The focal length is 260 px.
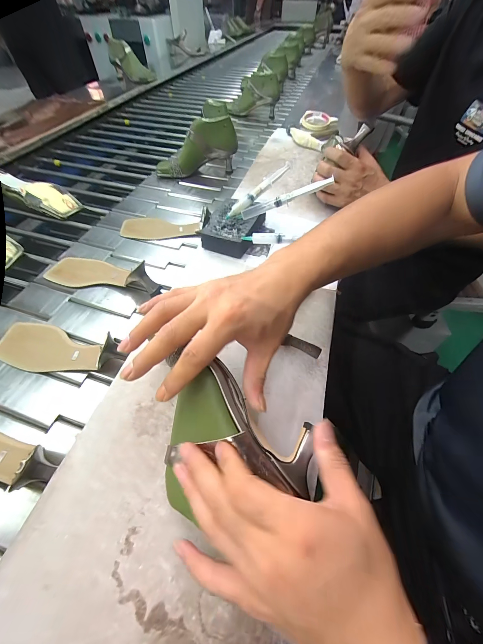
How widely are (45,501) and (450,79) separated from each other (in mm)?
1022

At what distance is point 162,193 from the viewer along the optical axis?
0.69 meters

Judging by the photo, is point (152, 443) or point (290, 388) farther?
point (290, 388)

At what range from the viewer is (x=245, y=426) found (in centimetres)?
22.8

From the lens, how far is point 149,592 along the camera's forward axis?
0.683 ft

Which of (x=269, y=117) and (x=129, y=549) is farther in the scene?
(x=269, y=117)

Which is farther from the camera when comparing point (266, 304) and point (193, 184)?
point (193, 184)

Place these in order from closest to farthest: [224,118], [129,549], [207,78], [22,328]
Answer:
[129,549], [22,328], [224,118], [207,78]

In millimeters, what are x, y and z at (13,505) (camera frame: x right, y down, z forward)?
(-254, 205, 287)

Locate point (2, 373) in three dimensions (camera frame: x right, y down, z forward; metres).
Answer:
(-0.348, 0.075, 0.375)

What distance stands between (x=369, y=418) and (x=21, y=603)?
498 millimetres

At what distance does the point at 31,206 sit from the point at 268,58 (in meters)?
1.29

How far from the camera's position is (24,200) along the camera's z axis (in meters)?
0.58

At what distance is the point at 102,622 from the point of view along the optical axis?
0.20m

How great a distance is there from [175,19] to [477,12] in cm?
206.1

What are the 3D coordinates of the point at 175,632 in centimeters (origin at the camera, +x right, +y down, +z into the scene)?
(-5.0, 23.5, 19.5)

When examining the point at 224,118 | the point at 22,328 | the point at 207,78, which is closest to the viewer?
the point at 22,328

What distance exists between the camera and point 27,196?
1.900 ft

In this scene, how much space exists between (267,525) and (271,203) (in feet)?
1.43

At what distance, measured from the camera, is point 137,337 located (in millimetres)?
231

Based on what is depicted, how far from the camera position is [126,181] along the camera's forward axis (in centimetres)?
74.2

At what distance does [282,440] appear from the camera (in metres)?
0.28

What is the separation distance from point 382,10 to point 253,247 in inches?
14.38
